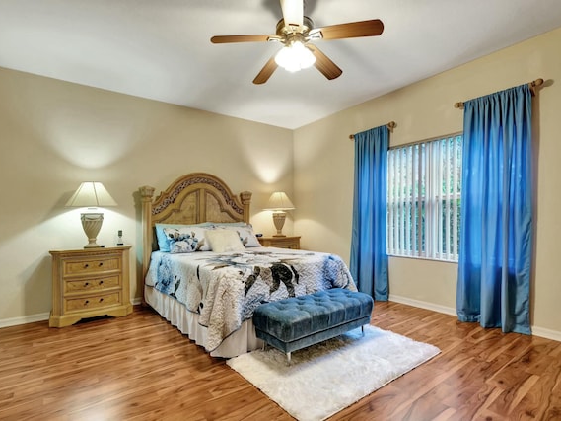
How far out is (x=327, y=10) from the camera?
7.81 feet

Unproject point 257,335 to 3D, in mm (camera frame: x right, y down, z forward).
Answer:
(-188, 1014, 2471)

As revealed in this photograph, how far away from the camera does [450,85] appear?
3.51 m

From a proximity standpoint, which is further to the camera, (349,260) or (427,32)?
(349,260)

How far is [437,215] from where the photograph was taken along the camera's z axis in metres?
3.71

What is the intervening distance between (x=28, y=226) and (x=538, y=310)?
5192mm

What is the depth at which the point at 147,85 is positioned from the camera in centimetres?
363

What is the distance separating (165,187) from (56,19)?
2.19 meters

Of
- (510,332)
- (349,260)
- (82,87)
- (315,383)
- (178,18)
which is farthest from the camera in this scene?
(349,260)

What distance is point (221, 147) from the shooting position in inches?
186

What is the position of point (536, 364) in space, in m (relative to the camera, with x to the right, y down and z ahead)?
(1.91, 1.15, 2.36)

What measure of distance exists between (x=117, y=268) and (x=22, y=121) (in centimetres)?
190

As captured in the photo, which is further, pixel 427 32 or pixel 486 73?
pixel 486 73

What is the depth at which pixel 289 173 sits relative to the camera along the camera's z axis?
5.61 metres

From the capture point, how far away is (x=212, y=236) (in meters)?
3.75

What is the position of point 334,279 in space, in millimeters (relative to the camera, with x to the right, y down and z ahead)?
(532, 684, 3054)

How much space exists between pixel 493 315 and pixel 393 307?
1.02m

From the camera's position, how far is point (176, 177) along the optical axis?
14.1 ft

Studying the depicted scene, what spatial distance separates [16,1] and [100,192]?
1.78 m

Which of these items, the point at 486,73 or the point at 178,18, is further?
the point at 486,73

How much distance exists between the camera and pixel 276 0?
7.36ft

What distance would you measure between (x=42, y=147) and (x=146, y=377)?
2823 mm

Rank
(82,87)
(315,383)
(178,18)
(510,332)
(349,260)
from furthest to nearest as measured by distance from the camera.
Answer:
1. (349,260)
2. (82,87)
3. (510,332)
4. (178,18)
5. (315,383)
